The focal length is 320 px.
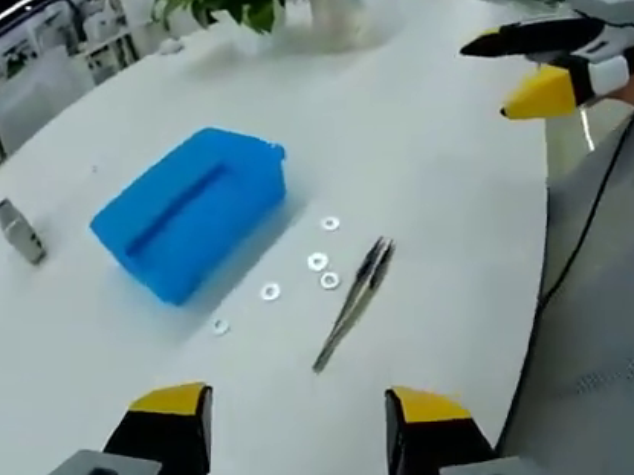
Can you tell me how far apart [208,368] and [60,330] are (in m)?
0.182

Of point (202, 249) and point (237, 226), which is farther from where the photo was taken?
point (237, 226)

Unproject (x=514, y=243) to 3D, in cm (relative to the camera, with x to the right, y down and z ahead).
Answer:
(17.6, 0.6, 25.0)

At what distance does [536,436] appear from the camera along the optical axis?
0.155m

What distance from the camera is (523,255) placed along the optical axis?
0.240m

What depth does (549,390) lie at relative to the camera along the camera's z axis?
6.93 inches

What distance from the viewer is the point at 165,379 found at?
0.685ft

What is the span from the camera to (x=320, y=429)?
0.591 ft

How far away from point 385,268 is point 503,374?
125mm

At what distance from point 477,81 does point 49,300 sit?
69.5 centimetres

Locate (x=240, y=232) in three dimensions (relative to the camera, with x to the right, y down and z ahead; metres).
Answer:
(-0.067, -0.004, 0.280)

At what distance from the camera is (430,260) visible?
0.252 metres

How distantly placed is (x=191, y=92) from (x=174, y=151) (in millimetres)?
315

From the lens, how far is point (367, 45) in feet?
1.989

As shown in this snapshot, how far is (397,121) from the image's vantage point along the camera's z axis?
38.7 centimetres

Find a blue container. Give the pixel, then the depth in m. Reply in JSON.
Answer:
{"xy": [190, 213], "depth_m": 0.317}

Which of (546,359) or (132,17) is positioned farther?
(132,17)

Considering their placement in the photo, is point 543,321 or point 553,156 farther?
point 553,156

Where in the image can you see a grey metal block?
(19, 229)
